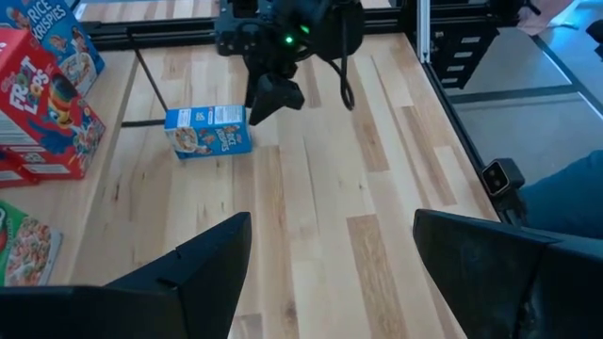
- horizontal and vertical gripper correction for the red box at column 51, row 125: Left 236 millimetres, up 3 millimetres.
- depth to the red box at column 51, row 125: 268 millimetres.
